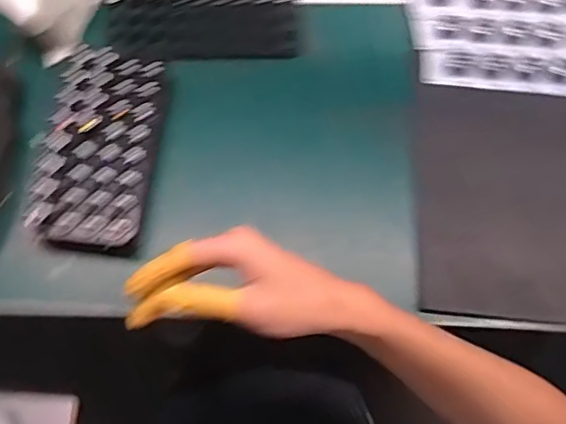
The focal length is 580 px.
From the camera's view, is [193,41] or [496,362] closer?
[496,362]

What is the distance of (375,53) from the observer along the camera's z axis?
632 mm

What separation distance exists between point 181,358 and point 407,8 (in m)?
0.456

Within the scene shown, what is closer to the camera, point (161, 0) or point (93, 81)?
point (93, 81)

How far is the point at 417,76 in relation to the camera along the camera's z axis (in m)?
0.613

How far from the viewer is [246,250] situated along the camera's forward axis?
39.9 centimetres

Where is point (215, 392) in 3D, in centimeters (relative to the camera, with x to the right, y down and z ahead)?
(-7.6, 19.7, 64.8)

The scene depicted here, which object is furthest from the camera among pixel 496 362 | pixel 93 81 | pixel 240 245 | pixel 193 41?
pixel 193 41

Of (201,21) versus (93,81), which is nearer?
(93,81)

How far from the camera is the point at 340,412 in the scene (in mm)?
643

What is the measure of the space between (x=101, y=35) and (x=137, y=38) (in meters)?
0.040

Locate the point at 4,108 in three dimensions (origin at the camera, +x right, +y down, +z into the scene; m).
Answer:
(-0.278, -0.103, 0.549)

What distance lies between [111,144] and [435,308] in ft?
1.082

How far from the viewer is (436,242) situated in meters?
0.544

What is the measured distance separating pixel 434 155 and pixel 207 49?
26.1 cm

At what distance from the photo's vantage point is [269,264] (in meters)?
0.401

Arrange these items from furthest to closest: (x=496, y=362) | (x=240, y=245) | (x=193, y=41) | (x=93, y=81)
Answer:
(x=193, y=41)
(x=93, y=81)
(x=496, y=362)
(x=240, y=245)

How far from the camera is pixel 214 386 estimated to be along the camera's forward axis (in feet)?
2.130

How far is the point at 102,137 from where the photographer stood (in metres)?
0.536

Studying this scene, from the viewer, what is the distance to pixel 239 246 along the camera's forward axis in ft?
1.310

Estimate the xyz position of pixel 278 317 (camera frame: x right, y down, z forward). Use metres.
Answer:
(-0.004, 0.069, 0.390)

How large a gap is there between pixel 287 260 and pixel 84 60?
0.972ft

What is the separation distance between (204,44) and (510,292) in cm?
38.3
